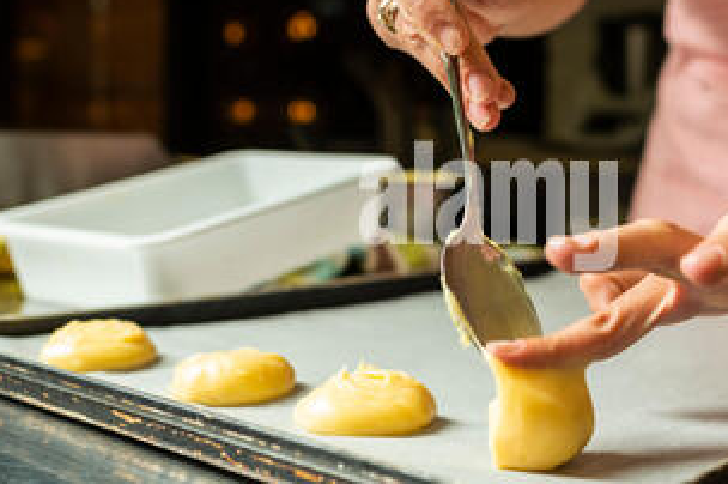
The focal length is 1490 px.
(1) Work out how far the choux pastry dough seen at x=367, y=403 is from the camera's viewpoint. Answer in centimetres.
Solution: 59.4 cm or so.
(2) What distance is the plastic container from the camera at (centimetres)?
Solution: Roughly 82.1 cm from the viewpoint.
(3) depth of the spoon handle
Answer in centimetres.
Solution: Depth: 61.1 cm.
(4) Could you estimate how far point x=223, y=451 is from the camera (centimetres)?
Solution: 54.8 cm.
